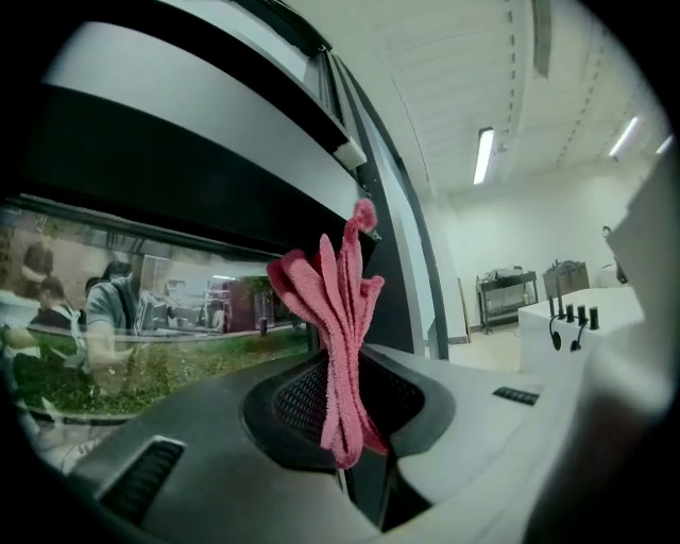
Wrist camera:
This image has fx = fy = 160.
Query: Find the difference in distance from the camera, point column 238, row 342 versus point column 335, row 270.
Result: 20 mm
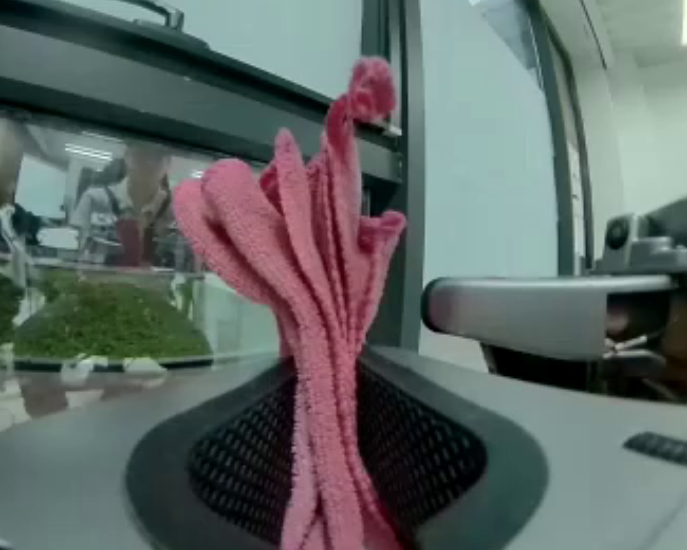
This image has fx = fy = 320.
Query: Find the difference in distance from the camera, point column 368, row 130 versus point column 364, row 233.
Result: 431 mm
